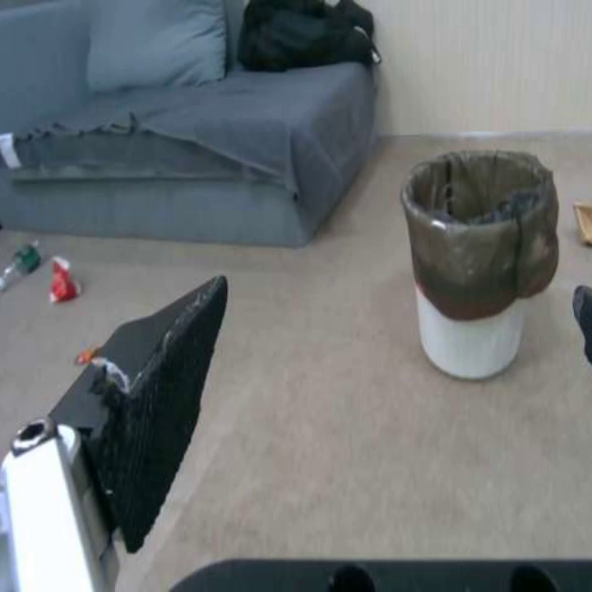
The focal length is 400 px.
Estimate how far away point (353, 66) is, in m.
1.391
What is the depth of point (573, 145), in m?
1.410
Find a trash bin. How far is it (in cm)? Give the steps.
Position in the image: (468, 286)
Edge pixels: (414, 272), (558, 252)
Size in the image = sqrt((558 - 414)**2 + (272 - 252)**2) = 145 px
True size ~ 23.2 cm
Distance = focal length * true size / size in the image = 400 * 23.2 / 145 = 64.0 cm
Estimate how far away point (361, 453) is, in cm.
67.7
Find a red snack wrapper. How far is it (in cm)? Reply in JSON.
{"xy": [65, 289], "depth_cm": 118.6}
